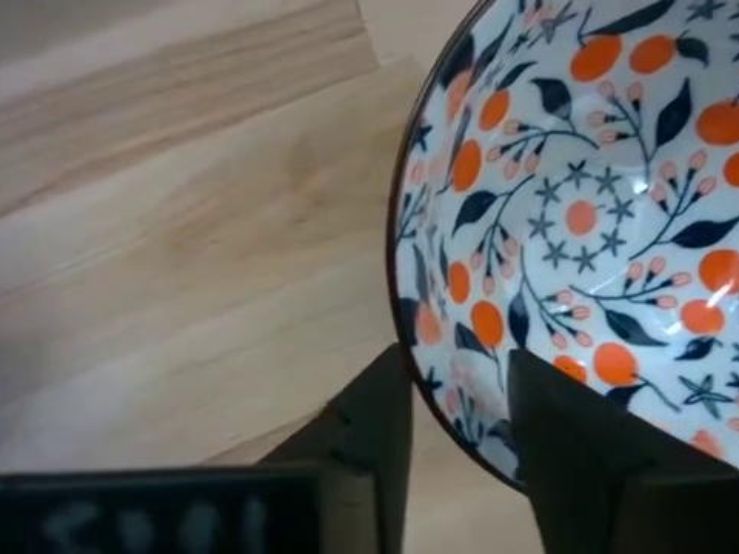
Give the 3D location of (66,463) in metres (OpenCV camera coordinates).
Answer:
(-0.085, 0.053, 0.150)

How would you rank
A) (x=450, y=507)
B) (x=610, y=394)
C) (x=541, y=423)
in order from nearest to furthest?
(x=541, y=423) < (x=610, y=394) < (x=450, y=507)

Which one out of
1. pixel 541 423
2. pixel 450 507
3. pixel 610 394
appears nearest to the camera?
pixel 541 423

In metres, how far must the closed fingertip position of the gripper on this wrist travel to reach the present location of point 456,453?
0.065

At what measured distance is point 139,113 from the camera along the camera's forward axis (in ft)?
0.430

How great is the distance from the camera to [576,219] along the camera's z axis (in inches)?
5.14

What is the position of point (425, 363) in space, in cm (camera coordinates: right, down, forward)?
(1.1, 1.6, 9.1)

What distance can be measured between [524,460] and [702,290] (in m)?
0.075

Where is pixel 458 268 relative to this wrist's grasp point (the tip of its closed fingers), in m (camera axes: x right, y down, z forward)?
(-0.001, -0.022, 0.008)

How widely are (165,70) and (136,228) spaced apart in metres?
0.041

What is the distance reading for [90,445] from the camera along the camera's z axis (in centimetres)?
14.9

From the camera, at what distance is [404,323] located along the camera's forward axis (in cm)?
8.6

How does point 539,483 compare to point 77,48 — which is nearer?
point 539,483

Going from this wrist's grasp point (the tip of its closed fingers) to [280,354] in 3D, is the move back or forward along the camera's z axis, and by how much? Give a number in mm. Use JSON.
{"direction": "forward", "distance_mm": 40}

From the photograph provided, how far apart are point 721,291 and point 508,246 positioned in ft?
0.188

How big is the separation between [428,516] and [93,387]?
0.110 meters

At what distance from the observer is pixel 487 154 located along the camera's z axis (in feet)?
0.380

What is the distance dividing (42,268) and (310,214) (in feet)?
0.229

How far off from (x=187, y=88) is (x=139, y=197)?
0.100ft

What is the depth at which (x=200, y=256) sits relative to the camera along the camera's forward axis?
0.140m

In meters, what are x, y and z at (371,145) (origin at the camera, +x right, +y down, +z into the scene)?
(0.001, -0.036, 0.137)

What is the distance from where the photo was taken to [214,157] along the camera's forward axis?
0.442 feet

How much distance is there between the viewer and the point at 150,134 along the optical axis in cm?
13.2

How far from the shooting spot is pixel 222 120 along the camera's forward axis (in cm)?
13.3

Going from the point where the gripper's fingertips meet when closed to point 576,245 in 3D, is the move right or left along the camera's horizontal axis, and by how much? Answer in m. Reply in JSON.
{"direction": "right", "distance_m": 0.035}

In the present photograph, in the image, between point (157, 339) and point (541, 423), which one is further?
point (157, 339)

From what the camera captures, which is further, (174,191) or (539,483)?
(174,191)
